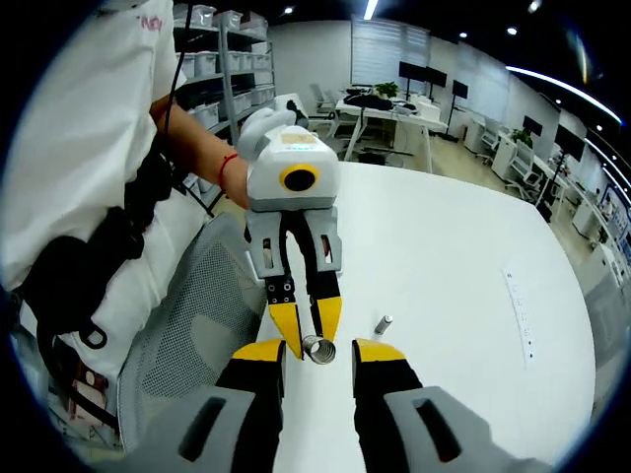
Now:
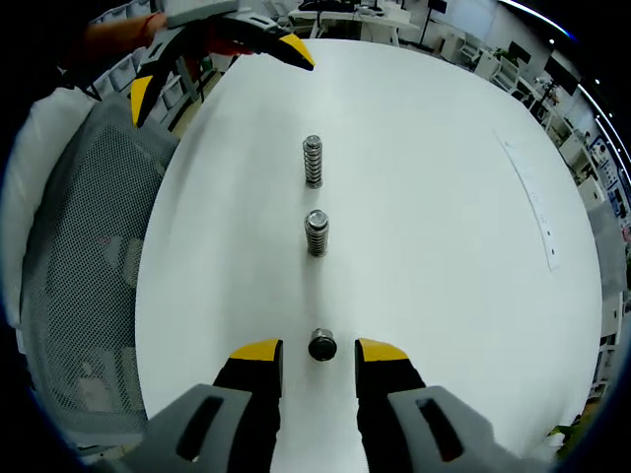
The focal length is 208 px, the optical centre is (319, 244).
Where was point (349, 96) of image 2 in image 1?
[401, 253]
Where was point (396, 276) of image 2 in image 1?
hidden
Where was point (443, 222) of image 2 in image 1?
[448, 353]
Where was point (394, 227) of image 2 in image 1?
[420, 358]
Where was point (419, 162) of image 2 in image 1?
[440, 313]
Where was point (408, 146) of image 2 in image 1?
[436, 301]
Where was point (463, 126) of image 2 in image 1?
[477, 271]
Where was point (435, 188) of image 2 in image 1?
[447, 332]
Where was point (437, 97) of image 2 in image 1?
[462, 242]
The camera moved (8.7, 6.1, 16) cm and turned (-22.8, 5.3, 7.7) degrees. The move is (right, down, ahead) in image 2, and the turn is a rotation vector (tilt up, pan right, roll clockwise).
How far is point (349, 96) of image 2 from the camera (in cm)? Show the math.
In image 1: (401, 253)
Lens distortion: too large to triangulate
Depth ≈ 26.9 cm
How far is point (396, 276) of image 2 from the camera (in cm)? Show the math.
In image 1: hidden, so can't triangulate
Depth ≈ 17.3 cm
